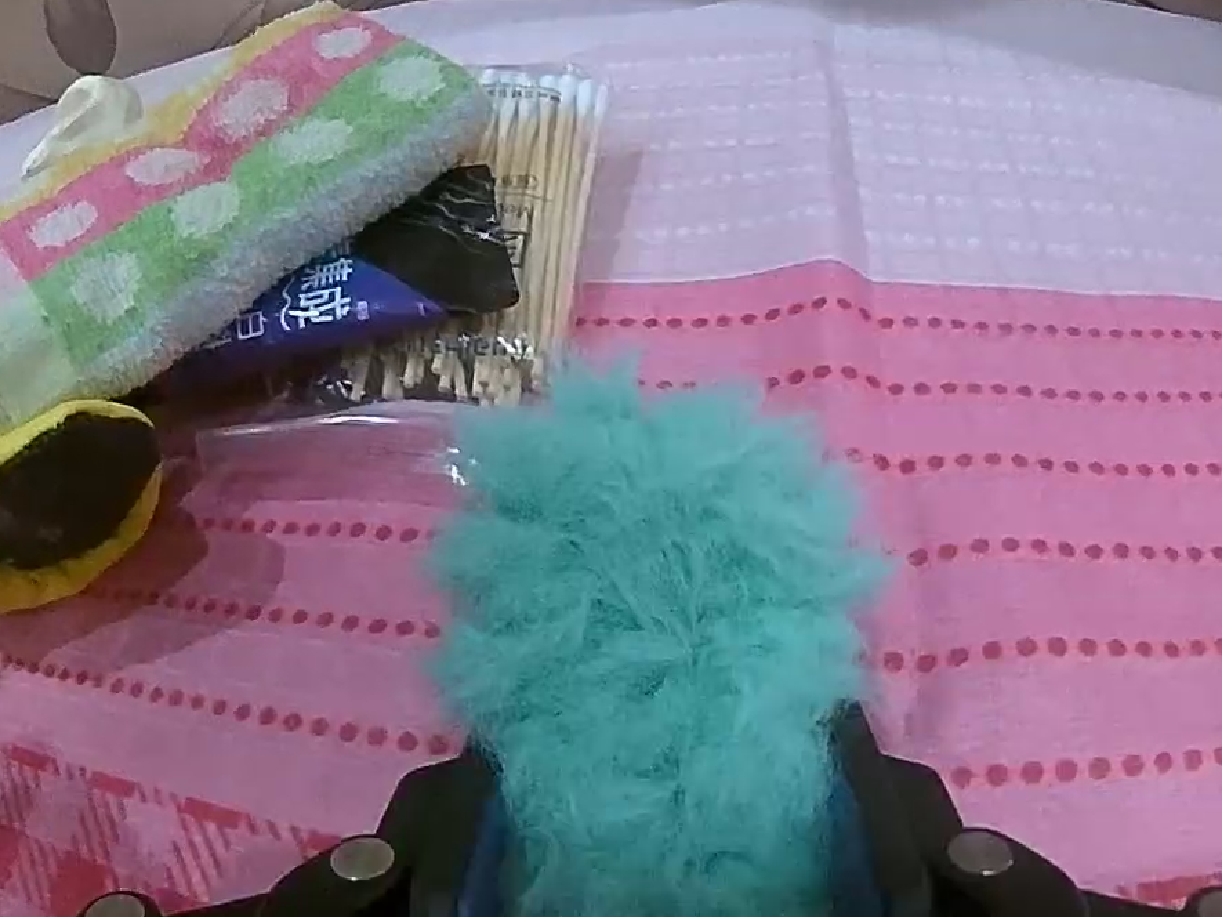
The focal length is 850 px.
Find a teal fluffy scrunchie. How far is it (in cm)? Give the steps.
Location: (653, 572)
Endpoints: (456, 711), (829, 750)
Apparent size = sqrt((829 - 456)^2 + (750 - 711)^2) = 375 px
Physical size ≈ 4.5 cm
Depth = focal length * physical size / apparent size = 850 * 4.5 / 375 = 10.2 cm
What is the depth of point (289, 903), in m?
0.068
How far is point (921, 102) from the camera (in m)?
0.242
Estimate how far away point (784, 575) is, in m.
0.106
